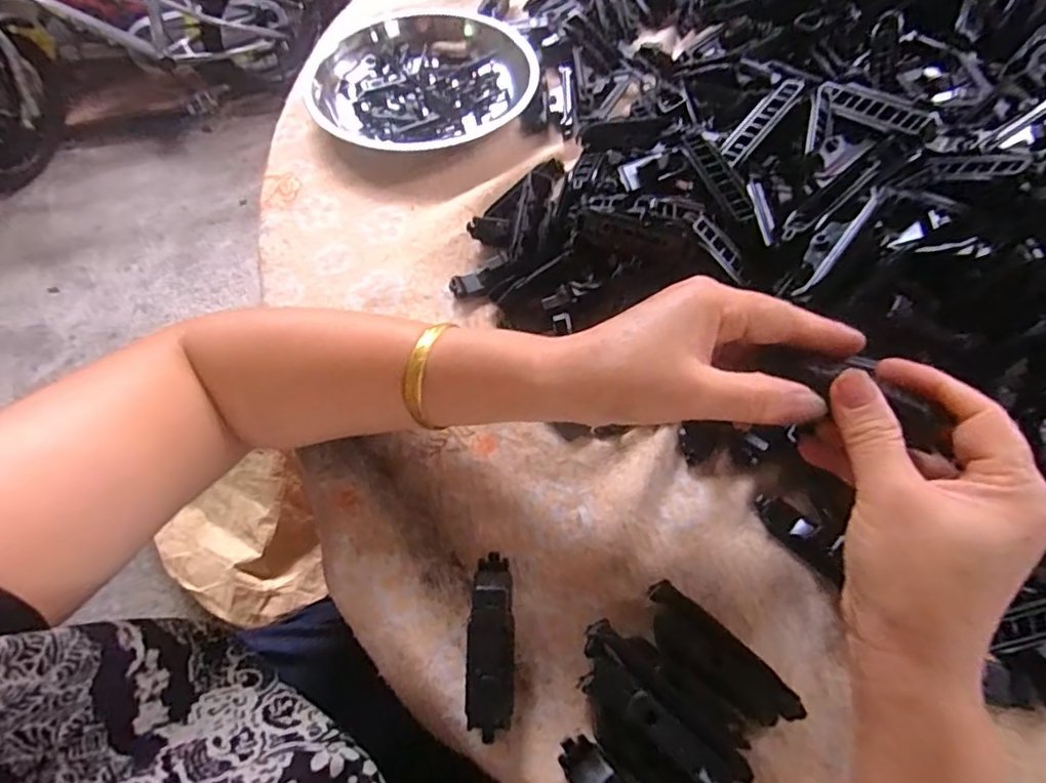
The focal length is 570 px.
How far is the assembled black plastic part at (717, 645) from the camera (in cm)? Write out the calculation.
Opposite edges: (649, 587), (804, 718)
Actual size ~ 9.6 cm
Size in the image = sqrt((804 - 649)**2 + (718 - 587)**2) = 203 px
Distance = focal length * actual size / size in the image = 570 * 9.6 / 203 = 27.0 cm
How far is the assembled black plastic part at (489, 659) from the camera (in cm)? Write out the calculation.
Opposite edges: (489, 552), (489, 744)
Actual size ~ 9.2 cm
Size in the image = 744 - 552 = 192 px
Distance = focal length * actual size / size in the image = 570 * 9.2 / 192 = 27.3 cm
